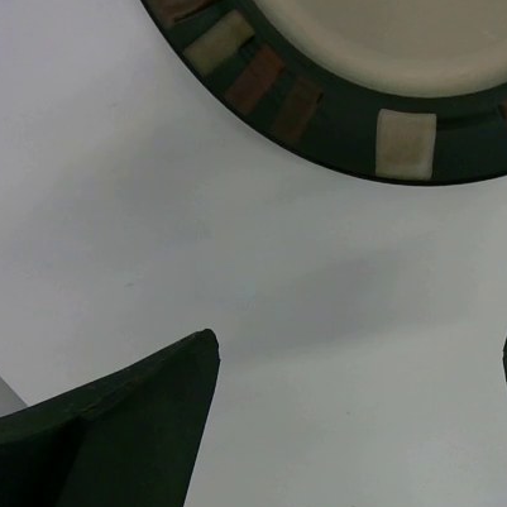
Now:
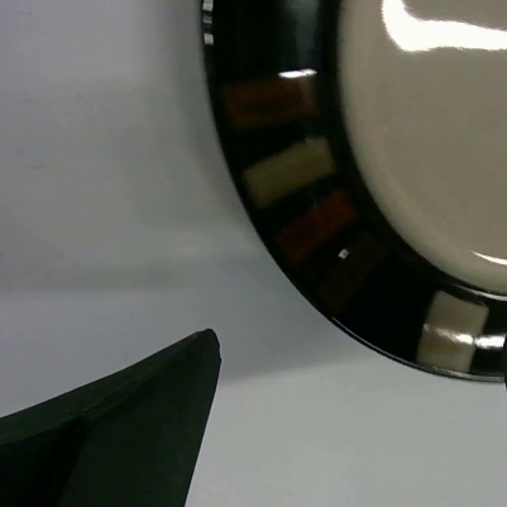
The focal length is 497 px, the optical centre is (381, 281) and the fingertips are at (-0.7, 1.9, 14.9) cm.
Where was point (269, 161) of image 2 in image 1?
[202, 38]
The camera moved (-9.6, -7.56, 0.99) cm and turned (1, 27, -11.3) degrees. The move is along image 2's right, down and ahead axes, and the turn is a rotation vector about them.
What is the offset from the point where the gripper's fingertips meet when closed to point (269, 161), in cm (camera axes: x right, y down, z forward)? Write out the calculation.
In image 1: (202, 38)
Lens distortion: small
Without the rotation = (202, 38) rotated by (-1, -27, 11.3) degrees = (-62, -97)
Shift in x = -62 − 269 = -331 px
Pixels from centre = -62 − 381 = -443 px
Depth = (focal length × move right − pixels from centre × move ahead) / shift = (497 × (-9.6) − (-443) × 0.99) / (-331) = (-4771.2 − (-438.57)) / (-331) = -4332.63 / (-331) = 13.1 cm
Right of the camera = (x − centre x) × depth / focal length = (269 − 381) × 13.1 / 497 = -3.0 cm
Down from the camera = (y − centre y) × depth / focal length = (161 − 281) × 13.1 / 497 = -3.2 cm
Offset = (right, down, depth) − fingertips = (-3.0, -3.2, 13.1) − (-0.7, 1.9, 14.9) = (-2.3, -5.1, -1.8) cm
Between the fingers? no
